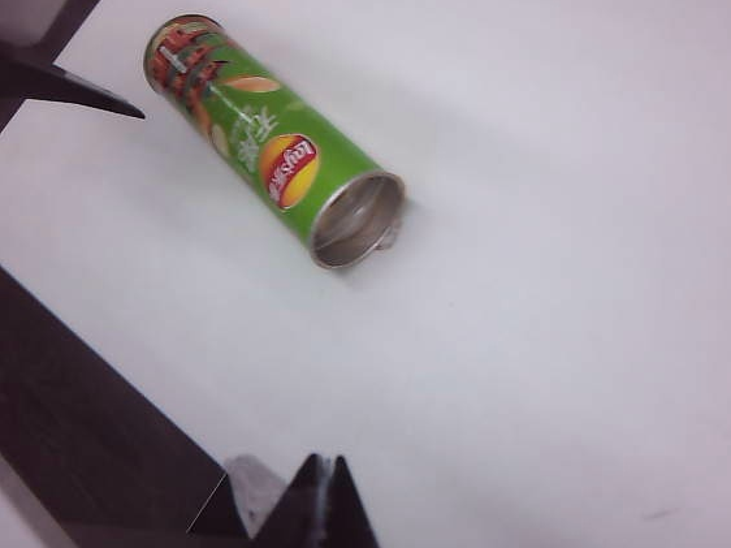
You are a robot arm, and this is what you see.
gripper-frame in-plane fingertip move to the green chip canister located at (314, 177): Left: 0.032 metres / down: 0.059 metres.
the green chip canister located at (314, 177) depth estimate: 0.321 metres.
